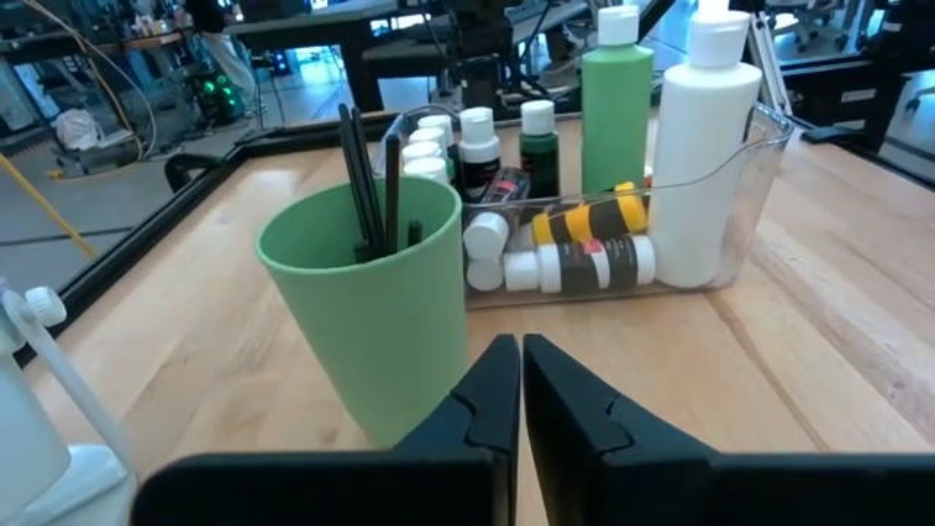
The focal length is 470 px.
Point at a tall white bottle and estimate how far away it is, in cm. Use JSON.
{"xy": [709, 85], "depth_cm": 25.0}
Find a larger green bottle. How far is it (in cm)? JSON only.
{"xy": [618, 63], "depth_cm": 33.5}
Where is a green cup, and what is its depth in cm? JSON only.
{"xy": [377, 309], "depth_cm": 17.9}
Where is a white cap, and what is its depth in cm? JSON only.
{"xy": [624, 24], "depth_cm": 33.2}
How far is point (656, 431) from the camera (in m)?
0.062
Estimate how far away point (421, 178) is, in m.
0.225
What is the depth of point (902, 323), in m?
0.275
